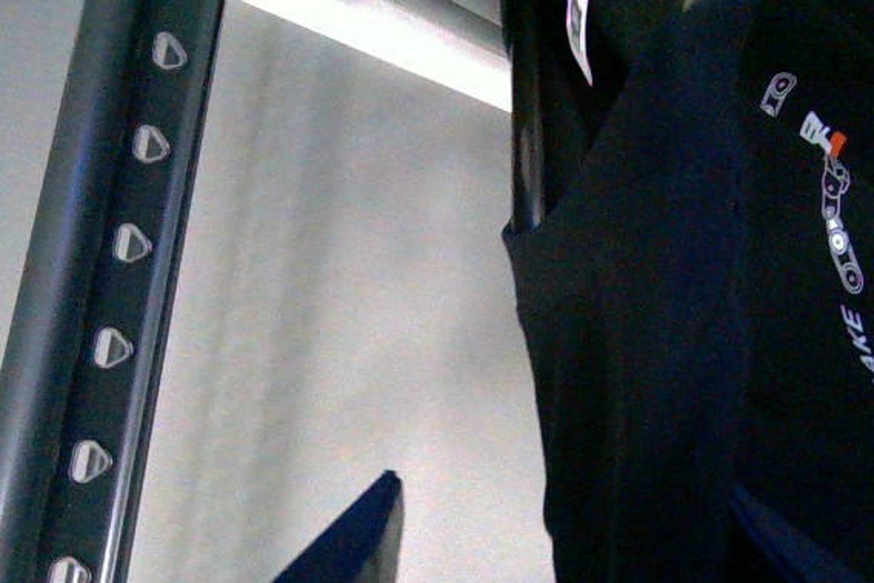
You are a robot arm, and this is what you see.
Would moving the gripper 40 centimetres in its pointing direction leave it still before the rail @ (108,354)? Reply YES or NO. NO.
In the left-right direction, how far is the rail @ (108,354) from the fingers (cm)? Round it. Say it as you would aloud. Nineteen centimetres left.
